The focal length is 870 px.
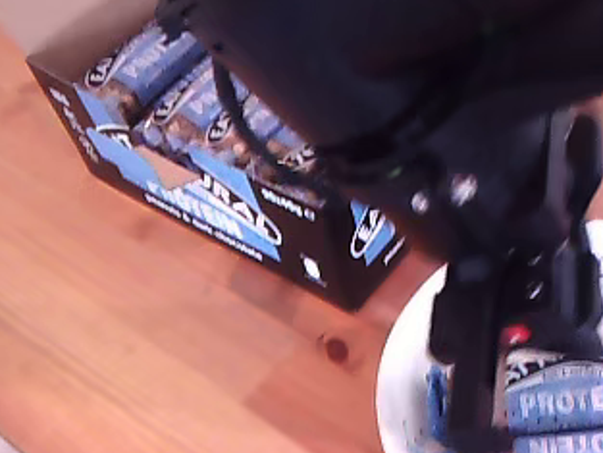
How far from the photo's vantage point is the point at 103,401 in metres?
0.49

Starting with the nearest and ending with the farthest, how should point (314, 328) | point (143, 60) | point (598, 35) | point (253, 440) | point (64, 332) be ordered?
point (598, 35) < point (253, 440) < point (314, 328) < point (64, 332) < point (143, 60)

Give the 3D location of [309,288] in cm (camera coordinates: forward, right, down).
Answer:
(49.8, 0.4, 3.5)

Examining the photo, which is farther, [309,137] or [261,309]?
[261,309]

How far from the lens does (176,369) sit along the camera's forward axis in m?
0.49

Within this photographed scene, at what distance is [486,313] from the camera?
0.837ft

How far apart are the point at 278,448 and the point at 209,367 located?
6.8cm

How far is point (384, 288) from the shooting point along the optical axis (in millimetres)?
493

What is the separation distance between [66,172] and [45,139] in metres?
0.04

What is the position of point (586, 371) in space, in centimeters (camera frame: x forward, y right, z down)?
(39.3, 13.3, 6.7)

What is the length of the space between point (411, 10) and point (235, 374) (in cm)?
31.9

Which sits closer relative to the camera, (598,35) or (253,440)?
(598,35)

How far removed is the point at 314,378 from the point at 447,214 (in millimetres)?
237

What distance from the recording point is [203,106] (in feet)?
1.75

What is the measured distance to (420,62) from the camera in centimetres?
20.8

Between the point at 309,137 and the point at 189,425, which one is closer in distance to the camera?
the point at 309,137

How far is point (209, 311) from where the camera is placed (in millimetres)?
511

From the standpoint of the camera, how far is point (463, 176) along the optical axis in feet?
0.77

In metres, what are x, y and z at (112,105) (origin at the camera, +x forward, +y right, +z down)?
(0.511, -0.102, -0.065)

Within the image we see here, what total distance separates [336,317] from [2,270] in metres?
0.22

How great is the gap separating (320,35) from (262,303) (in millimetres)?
317

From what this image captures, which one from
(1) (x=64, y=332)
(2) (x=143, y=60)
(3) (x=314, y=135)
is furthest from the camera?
(2) (x=143, y=60)

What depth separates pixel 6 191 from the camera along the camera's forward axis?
61.9cm
